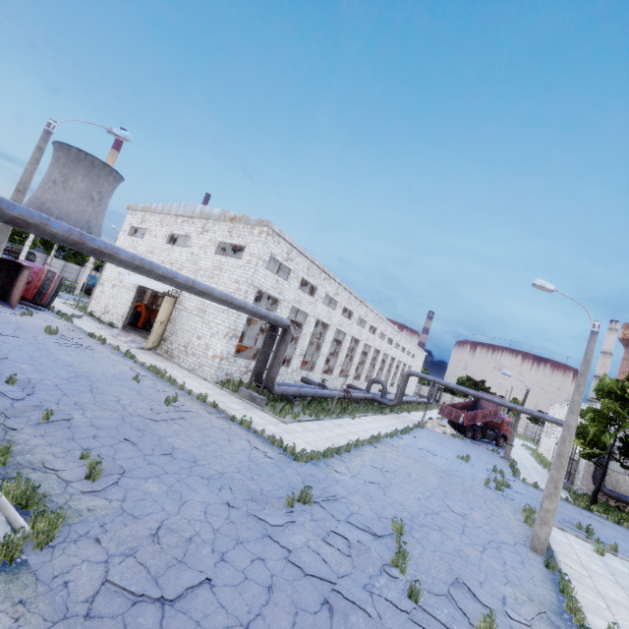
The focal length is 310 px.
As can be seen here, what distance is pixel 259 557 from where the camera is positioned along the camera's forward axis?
6469mm

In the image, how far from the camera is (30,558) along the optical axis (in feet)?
15.7

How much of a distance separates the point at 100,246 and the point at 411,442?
74.1ft

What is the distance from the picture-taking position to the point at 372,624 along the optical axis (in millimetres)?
5699

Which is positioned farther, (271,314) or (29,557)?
(271,314)

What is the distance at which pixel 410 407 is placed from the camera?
47.0m

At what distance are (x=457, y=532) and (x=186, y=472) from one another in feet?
30.7

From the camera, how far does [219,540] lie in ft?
21.6

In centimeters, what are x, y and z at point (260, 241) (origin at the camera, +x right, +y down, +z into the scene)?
(-368, -503, 2162)

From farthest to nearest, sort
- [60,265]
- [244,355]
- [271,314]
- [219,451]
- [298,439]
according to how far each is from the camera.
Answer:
1. [60,265]
2. [244,355]
3. [271,314]
4. [298,439]
5. [219,451]

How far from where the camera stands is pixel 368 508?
10328 mm

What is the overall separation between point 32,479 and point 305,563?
5.84 m

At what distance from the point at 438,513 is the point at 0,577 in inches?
491

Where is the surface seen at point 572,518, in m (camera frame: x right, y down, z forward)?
(14.69, 11.61, 17.91)

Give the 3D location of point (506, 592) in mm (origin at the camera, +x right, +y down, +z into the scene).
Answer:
(5083, 7345, 8320)

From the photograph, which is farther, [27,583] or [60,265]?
[60,265]

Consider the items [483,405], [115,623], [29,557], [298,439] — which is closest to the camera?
[115,623]

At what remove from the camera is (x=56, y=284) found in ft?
86.5

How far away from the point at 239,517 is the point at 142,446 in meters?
3.79

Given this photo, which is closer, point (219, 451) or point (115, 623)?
point (115, 623)

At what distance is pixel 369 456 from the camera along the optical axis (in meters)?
16.2

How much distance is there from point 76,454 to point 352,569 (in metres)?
7.13

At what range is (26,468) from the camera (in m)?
6.69
